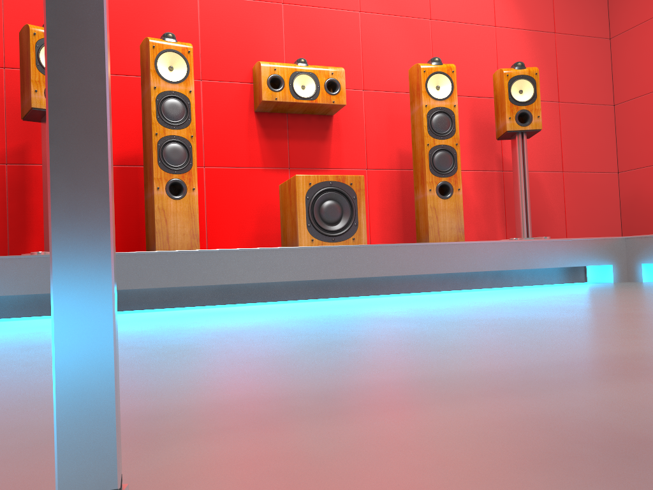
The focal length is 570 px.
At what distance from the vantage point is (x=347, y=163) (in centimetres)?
350

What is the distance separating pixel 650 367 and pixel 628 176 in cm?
375

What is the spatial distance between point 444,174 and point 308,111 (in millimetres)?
889

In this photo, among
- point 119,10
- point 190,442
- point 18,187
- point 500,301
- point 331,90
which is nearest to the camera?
point 190,442

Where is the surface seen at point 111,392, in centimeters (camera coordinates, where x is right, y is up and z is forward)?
(-9, -6, 24)

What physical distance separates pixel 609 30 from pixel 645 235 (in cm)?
198

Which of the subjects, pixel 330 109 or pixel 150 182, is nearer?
pixel 150 182

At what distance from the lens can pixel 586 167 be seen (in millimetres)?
4076

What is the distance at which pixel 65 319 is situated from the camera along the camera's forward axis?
236 millimetres

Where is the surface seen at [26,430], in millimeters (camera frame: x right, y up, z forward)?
(-328, -203, 619)

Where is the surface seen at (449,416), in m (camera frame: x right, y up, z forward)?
(0.13, -0.18, 0.60)

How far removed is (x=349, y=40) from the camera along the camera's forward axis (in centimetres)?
354

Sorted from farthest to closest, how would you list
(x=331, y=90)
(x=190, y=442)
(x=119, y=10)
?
(x=331, y=90)
(x=119, y=10)
(x=190, y=442)

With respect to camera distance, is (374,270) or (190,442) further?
(374,270)

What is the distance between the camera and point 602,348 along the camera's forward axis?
3.24ft

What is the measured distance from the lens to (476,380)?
774mm

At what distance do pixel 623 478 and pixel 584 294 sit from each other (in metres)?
2.08

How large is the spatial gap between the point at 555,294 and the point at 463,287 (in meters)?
0.68

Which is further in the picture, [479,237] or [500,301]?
[479,237]

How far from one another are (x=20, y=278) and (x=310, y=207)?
128cm

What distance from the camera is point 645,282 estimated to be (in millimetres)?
3036

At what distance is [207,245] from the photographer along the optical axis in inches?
126

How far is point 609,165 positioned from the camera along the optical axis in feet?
13.6
